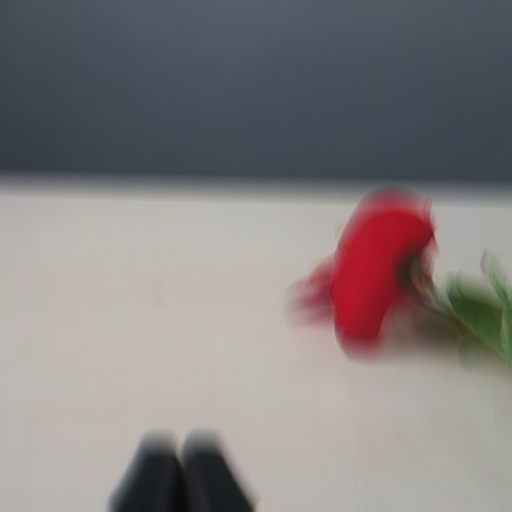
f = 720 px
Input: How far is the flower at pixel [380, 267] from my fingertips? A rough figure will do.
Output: 0.33 metres
